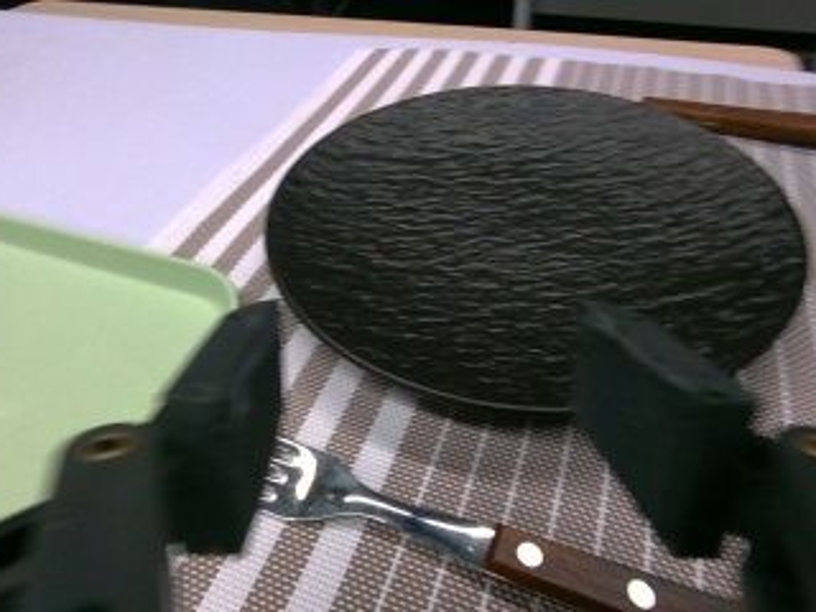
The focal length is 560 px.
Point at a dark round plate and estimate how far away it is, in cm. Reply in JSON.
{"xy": [493, 205], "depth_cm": 25.3}
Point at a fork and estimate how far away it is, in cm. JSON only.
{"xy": [312, 490], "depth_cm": 16.8}
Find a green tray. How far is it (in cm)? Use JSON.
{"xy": [24, 327], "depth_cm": 22.7}
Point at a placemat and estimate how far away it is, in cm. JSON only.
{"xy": [508, 467], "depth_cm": 17.0}
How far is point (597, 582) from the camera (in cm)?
13.5
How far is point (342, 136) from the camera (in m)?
0.278
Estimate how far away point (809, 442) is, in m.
0.065
